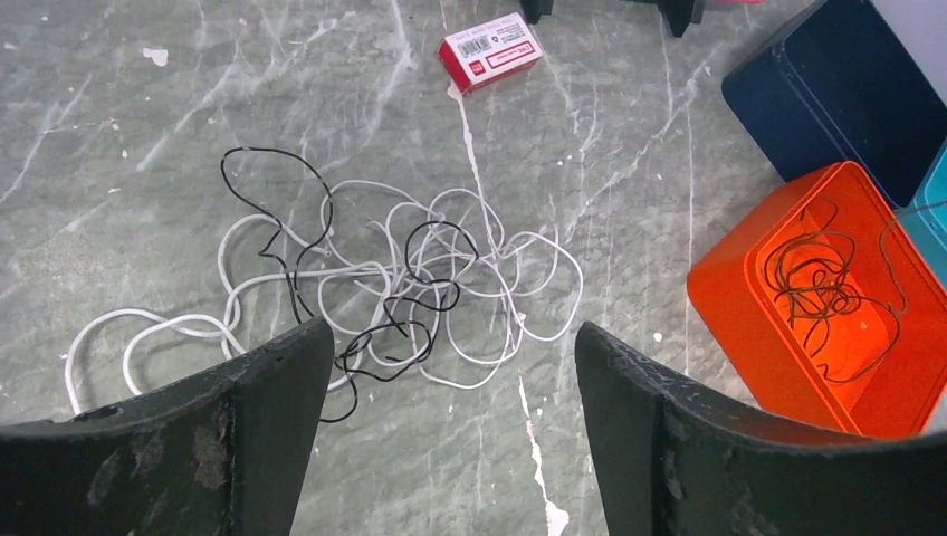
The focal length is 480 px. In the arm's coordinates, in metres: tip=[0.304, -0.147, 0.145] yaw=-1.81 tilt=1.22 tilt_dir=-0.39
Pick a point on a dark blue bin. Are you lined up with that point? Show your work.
Dark blue bin: at (797, 106)
Going straight down, the gripper lands at: (372, 368)
Gap right in the image ~ 0.331 m
Gap up in the image ~ 0.226 m
Image right, in the arm's axes = (cos(yaw), sin(yaw)) = (cos(-1.81), sin(-1.81)) = (-0.237, -0.972)
Image up, in the arm's axes = (-sin(yaw), cos(yaw)) = (0.972, -0.237)
Move = gap right * image right + gap up * image up = 0.331 * (-0.237, -0.972) + 0.226 * (0.972, -0.237) = (0.141, -0.375) m
Target = tip + move = (0.304, -0.147) + (0.141, -0.375) = (0.445, -0.522) m
Distance to move = sqrt(0.141**2 + (-0.375)**2) = 0.401 m
Lined up (within 0.02 m)? 0.401 >= 0.02, so no
